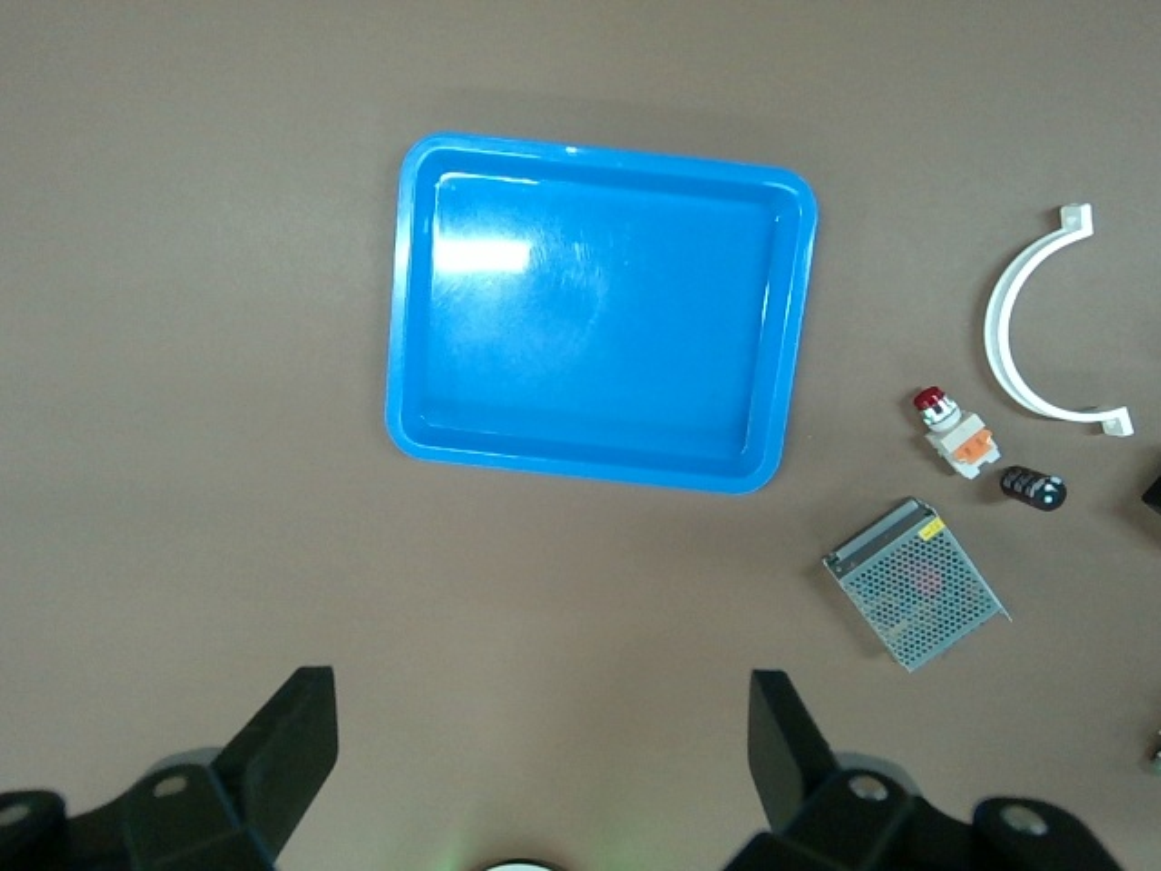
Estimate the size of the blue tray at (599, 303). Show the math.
Actual span ~ 32.9 cm
Edge pixels: (393, 291), (799, 335)
Span in the image = sqrt((799 - 393)**2 + (335 - 291)**2) = 408 px
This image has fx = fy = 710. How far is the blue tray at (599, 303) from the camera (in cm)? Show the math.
Distance = focal length * actual span / span in the image = 710 * 32.9 / 408 = 57.3 cm
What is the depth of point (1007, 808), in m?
0.099
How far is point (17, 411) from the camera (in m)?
0.616
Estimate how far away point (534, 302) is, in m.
0.593
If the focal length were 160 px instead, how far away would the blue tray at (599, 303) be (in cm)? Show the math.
Distance = focal length * actual span / span in the image = 160 * 32.9 / 408 = 12.9 cm
